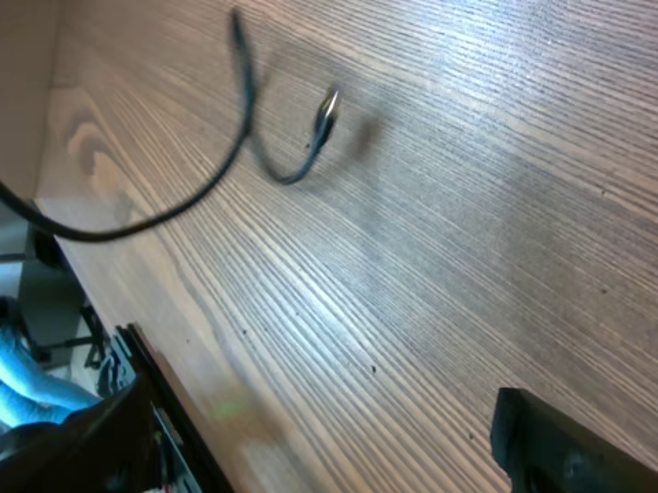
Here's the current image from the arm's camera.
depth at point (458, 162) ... 23.4 cm.
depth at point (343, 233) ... 28.9 cm.
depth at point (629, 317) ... 18.5 cm.
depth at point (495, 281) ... 22.3 cm.
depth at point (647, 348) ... 18.2 cm.
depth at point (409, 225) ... 25.6 cm.
